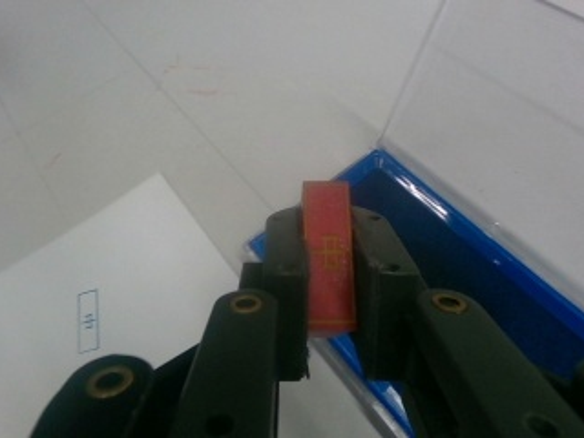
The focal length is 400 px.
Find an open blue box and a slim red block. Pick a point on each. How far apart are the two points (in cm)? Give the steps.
Open blue box: pixel (484, 292), depth ~ 16.0 cm
Slim red block: pixel (327, 254), depth ~ 9.0 cm
Gap in the image plane ~ 7.4 cm
Depth gap = 16.0 - 9.0 = 7.0 cm
Total distance = sqrt(gap in the image plane**2 + depth gap**2) = sqrt(7.4**2 + 7.0**2) = 10.2 cm
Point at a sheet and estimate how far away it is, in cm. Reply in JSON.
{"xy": [75, 320], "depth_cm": 18.9}
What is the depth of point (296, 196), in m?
0.210
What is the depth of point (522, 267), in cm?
16.0
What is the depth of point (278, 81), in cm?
25.4
